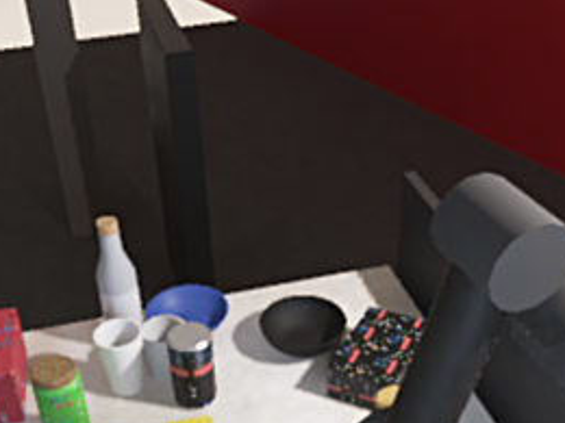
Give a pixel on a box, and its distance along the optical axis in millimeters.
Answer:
(5, 367), 1220 millimeters

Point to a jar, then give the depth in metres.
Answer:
(61,402), 1.148 metres

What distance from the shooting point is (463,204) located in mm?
844

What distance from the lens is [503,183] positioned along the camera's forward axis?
862 millimetres

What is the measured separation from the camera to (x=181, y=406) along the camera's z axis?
1266 millimetres

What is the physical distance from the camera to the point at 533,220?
0.797 m

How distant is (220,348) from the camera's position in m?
1.388

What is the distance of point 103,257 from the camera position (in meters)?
1.310

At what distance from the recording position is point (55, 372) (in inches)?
45.26

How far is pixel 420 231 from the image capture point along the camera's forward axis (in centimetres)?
146.4
